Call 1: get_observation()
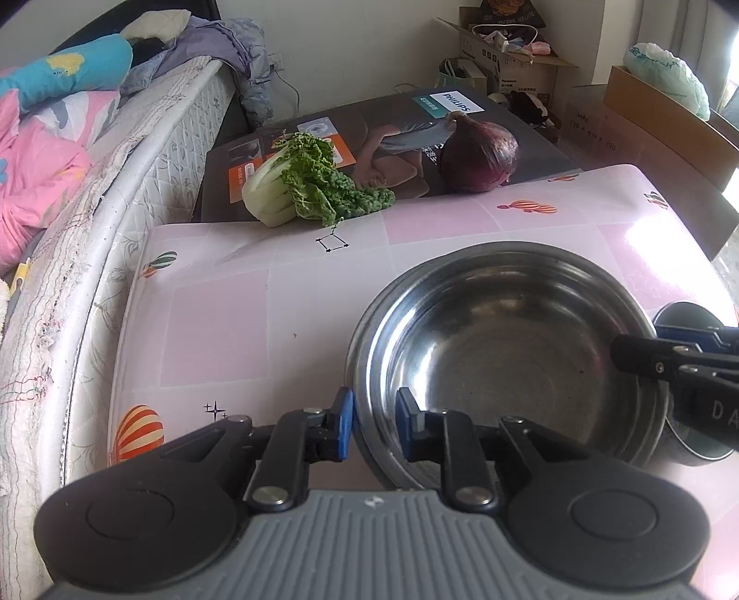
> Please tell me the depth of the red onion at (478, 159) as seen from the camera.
Roughly 13.6 inches from the viewpoint.
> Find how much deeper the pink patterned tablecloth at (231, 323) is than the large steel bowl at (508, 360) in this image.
Roughly 3.3 inches farther from the camera.
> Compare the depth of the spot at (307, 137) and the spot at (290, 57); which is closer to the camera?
The spot at (307, 137) is in front.
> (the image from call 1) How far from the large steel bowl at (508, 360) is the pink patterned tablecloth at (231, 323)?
Looks like 8.4 inches.
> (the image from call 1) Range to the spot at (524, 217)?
That's 11.9 inches.
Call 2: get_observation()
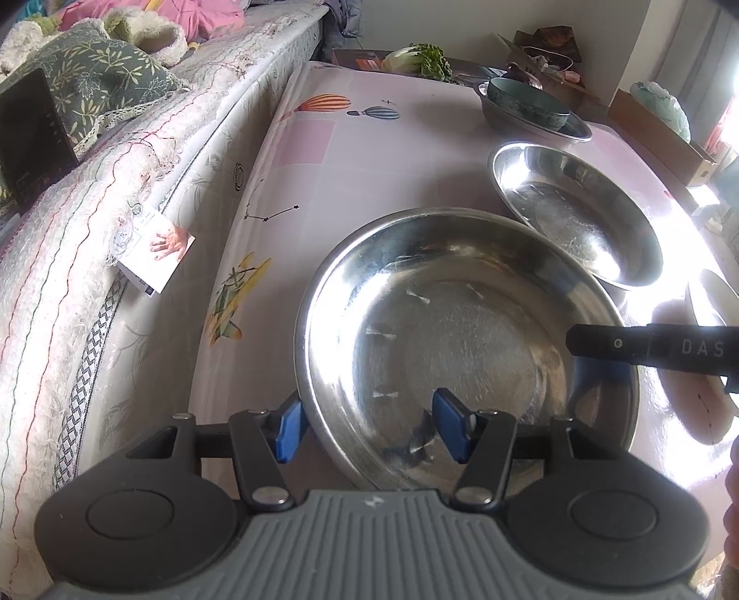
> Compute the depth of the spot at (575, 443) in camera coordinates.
Approximately 3.1 inches.
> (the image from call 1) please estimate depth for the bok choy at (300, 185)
It's 13.0 inches away.
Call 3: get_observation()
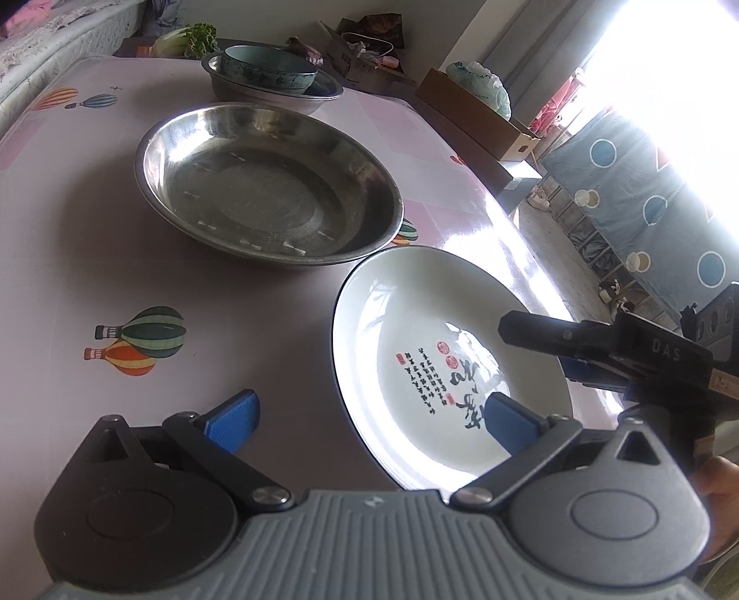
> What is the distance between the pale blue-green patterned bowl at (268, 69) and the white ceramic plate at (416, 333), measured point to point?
roughly 11.8 inches
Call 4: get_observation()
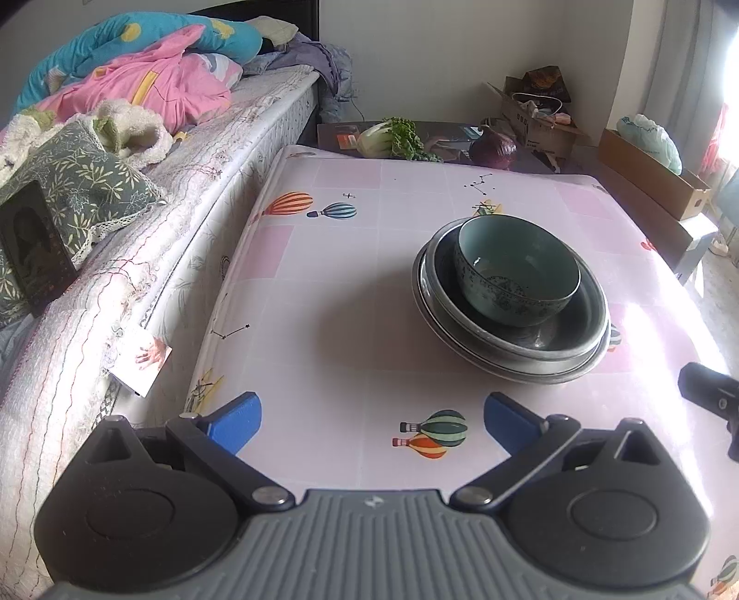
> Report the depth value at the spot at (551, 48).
52.2 inches from the camera.
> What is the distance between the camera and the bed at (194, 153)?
Close to 18.8 inches.
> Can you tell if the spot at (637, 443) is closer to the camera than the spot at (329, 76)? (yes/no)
Yes
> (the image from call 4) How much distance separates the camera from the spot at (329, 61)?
49.0 inches or so.
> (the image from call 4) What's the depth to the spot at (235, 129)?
22.6 inches.
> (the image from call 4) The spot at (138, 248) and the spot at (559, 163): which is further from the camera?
The spot at (559, 163) is farther.
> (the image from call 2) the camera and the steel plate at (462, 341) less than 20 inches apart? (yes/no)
Yes
